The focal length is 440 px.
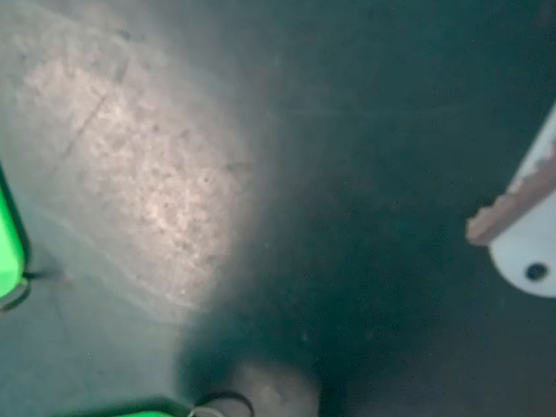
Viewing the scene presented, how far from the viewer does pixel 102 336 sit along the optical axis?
10.3 cm

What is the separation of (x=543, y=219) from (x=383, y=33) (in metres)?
0.043

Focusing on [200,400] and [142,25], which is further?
[200,400]

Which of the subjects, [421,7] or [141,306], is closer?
[421,7]

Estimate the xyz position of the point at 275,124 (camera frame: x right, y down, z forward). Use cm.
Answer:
(-0.1, -1.5, 8.6)

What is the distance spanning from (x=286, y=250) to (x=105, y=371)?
0.180 ft

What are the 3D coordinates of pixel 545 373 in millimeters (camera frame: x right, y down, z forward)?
(53, 31, 95)

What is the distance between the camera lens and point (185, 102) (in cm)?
8.7

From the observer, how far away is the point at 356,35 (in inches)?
3.20

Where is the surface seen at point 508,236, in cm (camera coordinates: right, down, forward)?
(4.2, 0.5, 8.8)

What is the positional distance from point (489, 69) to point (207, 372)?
3.20 inches

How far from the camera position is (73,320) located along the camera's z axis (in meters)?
0.102

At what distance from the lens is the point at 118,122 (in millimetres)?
89

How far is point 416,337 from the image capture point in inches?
3.75

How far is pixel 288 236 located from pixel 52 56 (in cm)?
5.9

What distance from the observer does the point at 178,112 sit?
0.286ft

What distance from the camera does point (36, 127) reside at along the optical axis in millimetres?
90

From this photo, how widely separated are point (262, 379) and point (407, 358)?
0.032m

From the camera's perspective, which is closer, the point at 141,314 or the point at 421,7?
the point at 421,7

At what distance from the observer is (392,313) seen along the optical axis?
0.094 m

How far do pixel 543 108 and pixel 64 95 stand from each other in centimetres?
9.0
